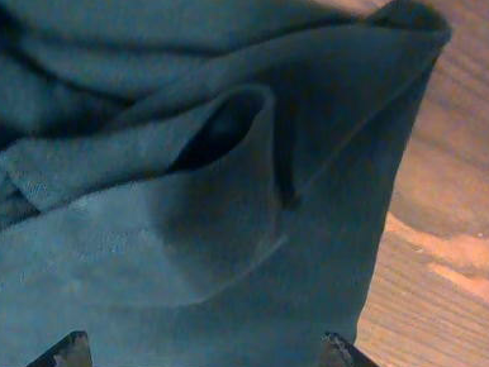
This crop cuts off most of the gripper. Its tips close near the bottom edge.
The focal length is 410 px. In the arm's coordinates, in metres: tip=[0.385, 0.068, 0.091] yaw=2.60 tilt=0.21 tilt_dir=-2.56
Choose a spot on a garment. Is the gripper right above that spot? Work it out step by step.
Garment: pixel (103, 157)
Going straight down, the gripper lands at: (186, 237)
Offset right in the picture ≈ -0.032 m
Offset up in the picture ≈ 0.040 m
Picture right, in the arm's axes = (cos(yaw), sin(yaw)) = (cos(2.60), sin(2.60)) = (-0.857, 0.516)
Picture up, in the arm's axes = (-sin(yaw), cos(yaw)) = (-0.516, -0.857)
Move = offset right · picture right + offset up · picture up = -0.032 · (-0.857, 0.516) + 0.040 · (-0.516, -0.857) = (0.007, -0.051) m
New position = tip + move = (0.385, 0.068) + (0.007, -0.051) = (0.392, 0.017) m
Distance to move = √(0.007² + (-0.051)²) = 0.051 m
Lined up (within 0.02 m)? 0.051 ≥ 0.02, so no
